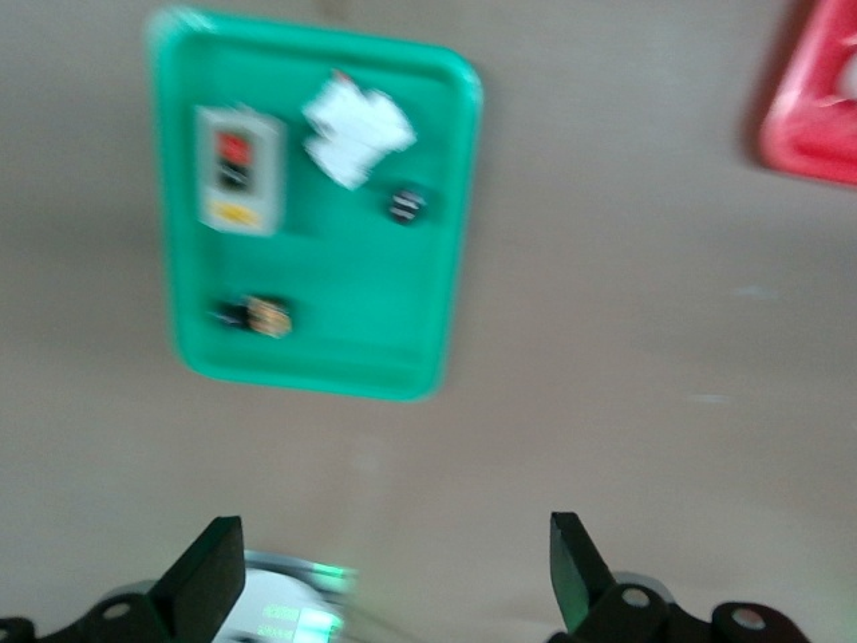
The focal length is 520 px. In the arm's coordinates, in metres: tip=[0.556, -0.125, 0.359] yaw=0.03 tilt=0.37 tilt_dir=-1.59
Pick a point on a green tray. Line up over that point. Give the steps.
Green tray: at (364, 280)
Going straight down, the gripper lands at: (427, 224)
Gap right in the image: about -0.063 m
Gap up in the image: about -0.057 m
Image right, in the arm's axes = (cos(yaw), sin(yaw)) = (cos(0.03), sin(0.03)) = (1.000, 0.030)
Image up, in the arm's axes = (-sin(yaw), cos(yaw)) = (-0.030, 1.000)
Move = gap right * image right + gap up * image up = -0.063 * (1.000, 0.030) + (-0.057) * (-0.030, 1.000) = (-0.061, -0.059) m
Goal = tip + move = (0.556, -0.125) + (-0.061, -0.059) = (0.495, -0.184) m
Distance to move = sqrt((-0.061)^2 + (-0.059)^2) = 0.085 m
Lined up to begin with (within 0.02 m)? 0.085 >= 0.02, so no
